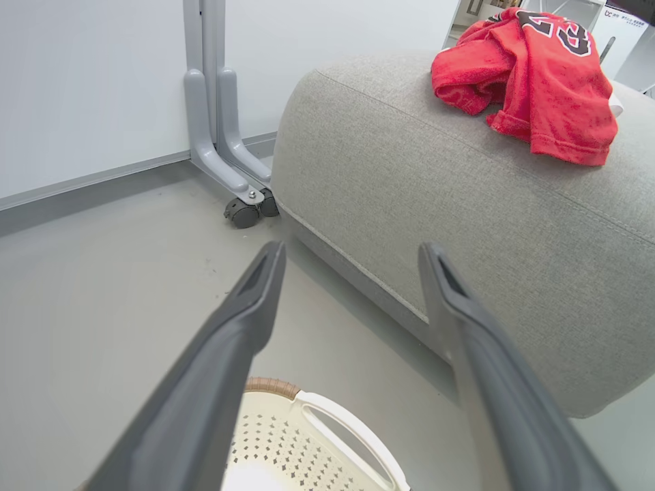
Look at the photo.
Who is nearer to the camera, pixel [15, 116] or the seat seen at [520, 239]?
the seat seen at [520, 239]
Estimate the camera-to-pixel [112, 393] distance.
roughly 40.7 cm
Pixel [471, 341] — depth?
roughly 7.2 cm
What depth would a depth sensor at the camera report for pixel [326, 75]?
roughly 44.1 cm
